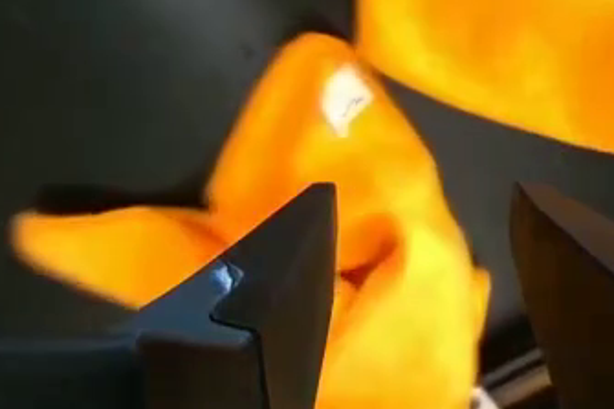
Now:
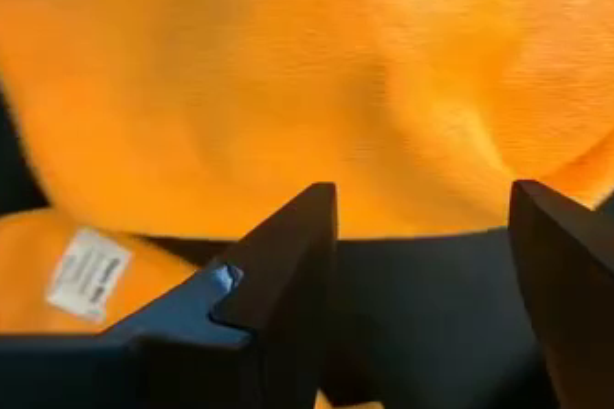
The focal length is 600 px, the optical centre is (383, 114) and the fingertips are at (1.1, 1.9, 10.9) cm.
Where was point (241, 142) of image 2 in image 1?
[505, 37]
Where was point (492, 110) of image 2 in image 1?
out of view
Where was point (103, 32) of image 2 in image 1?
out of view
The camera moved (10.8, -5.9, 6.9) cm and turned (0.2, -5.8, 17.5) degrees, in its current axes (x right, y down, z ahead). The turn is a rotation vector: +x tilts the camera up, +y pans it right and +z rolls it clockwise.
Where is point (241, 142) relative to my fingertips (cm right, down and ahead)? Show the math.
In image 1: (505, 37)
Lens distortion: small
With the camera's turn undone = (505, 37) rotated by (-0.2, 5.8, -17.5) degrees = (539, -6)
Disparity in x = 539 - 241 = 298 px
Pixels from centre = 539 - 383 = 156 px
Depth = (focal length · move right - pixels from centre · move ahead) / disparity = (600 · 10.8 - 156 · 6.9) / 298 = (6480 - 1076.4) / 298 = 5403.6 / 298 = 18.1 cm
Right of the camera = (x - centre x) · depth / focal length = (241 - 383) · 18.1 / 600 = -4.3 cm
Down from the camera = (y - centre y) · depth / focal length = (142 - 114) · 18.1 / 600 = 0.8 cm
Offset = (right, down, depth) - fingertips = (-4.3, 0.8, 18.1) - (1.1, 1.9, 10.9) = (-5.4, -1.1, 7.2) cm
Would closing now pinch that exact spot? no
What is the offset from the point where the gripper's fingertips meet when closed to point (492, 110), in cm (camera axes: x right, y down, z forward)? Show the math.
In image 1: out of view, so can't triangulate
Estimated depth ≈ 16.5 cm
Right of the camera = (x - centre x) · depth / focal length = (492 - 383) · 16.5 / 600 = 3.0 cm
Down from the camera = (y - centre y) · depth / focal length = (110 - 114) · 16.5 / 600 = -0.1 cm
Offset = (right, down, depth) - fingertips = (3.0, -0.1, 16.5) - (1.1, 1.9, 10.9) = (1.9, -2.0, 5.6) cm
Would closing now pinch that exact spot? no
